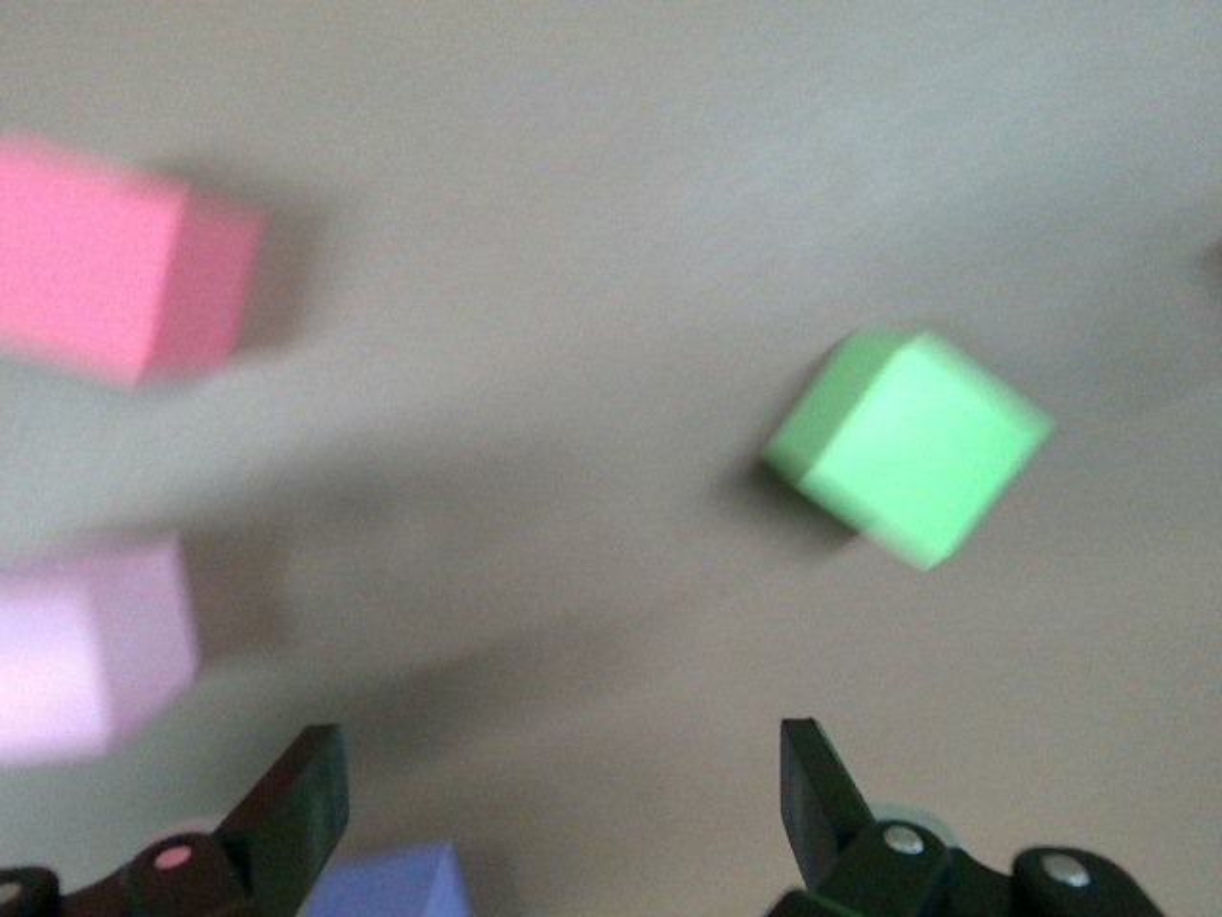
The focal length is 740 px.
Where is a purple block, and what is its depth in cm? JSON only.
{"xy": [413, 879], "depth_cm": 31.7}
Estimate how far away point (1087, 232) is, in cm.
30.1
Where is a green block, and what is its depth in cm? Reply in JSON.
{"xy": [905, 440], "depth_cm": 25.1}
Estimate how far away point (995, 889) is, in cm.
10.1
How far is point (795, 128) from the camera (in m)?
0.292
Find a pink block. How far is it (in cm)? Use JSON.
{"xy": [100, 650], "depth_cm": 27.2}
